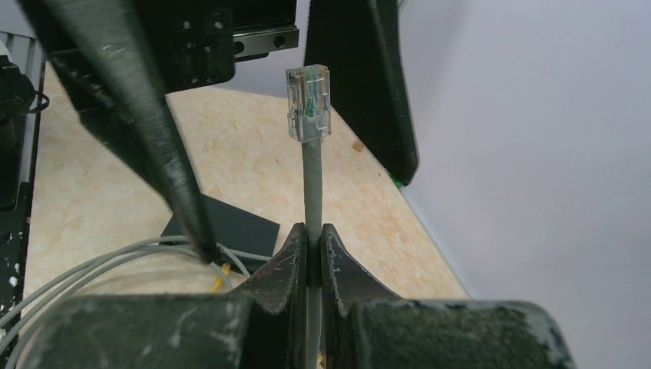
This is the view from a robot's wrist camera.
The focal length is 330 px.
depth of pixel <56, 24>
Depth: 9.2 centimetres.
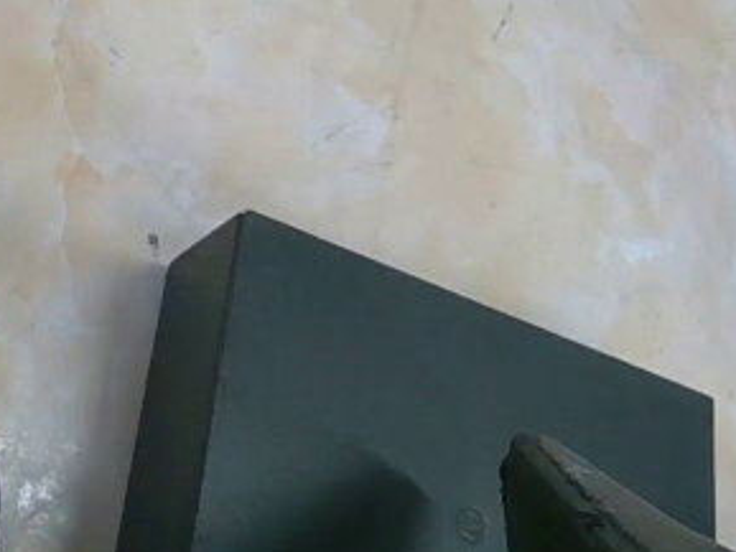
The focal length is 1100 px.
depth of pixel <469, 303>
Depth: 17.8 centimetres.
